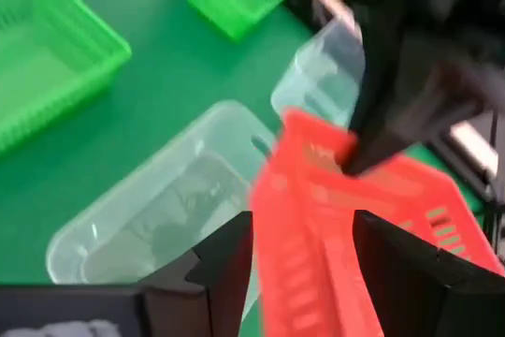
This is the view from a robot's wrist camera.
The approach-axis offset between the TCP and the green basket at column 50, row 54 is 22.2 centimeters.
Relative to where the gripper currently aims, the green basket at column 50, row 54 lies 23.2 centimeters to the left and 6.1 centimeters up.
